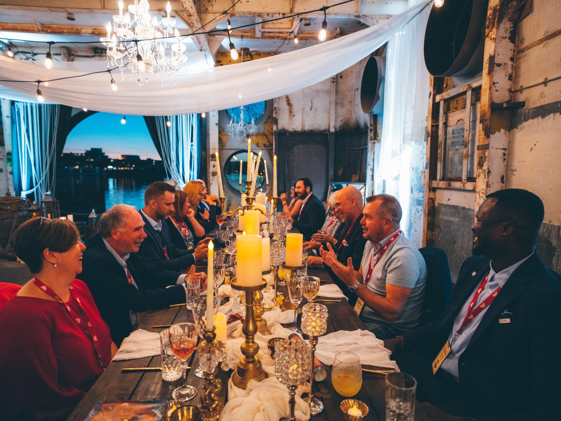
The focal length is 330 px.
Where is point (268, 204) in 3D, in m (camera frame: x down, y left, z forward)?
(-0.12, 0.23, 6.37)

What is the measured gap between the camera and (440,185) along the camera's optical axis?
3449 mm

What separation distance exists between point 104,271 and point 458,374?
6.69ft

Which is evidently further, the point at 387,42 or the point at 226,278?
the point at 387,42

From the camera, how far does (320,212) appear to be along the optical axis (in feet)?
18.1

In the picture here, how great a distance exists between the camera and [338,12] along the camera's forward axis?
17.1ft

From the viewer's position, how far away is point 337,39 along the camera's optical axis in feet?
11.7

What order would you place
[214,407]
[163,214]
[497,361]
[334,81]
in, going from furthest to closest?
[334,81] > [163,214] > [497,361] > [214,407]

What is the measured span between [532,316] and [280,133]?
25.4ft

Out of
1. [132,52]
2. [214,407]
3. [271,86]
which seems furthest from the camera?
[132,52]

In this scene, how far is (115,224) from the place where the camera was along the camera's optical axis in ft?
7.00

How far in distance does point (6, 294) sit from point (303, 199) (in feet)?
16.1

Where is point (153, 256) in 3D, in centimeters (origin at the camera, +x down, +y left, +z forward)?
(40, 113, 286)

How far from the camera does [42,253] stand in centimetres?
147

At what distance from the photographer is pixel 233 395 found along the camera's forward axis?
1169mm

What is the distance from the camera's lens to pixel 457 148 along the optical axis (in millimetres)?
3227

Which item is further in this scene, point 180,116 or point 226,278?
point 180,116

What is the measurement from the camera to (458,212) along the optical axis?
3187 mm

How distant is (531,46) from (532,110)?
1.38 ft

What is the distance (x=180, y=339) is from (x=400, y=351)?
1420mm

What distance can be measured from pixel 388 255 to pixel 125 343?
5.44 feet

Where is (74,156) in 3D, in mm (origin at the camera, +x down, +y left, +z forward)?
(-4587, 17555, 27155)

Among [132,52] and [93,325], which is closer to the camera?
[93,325]
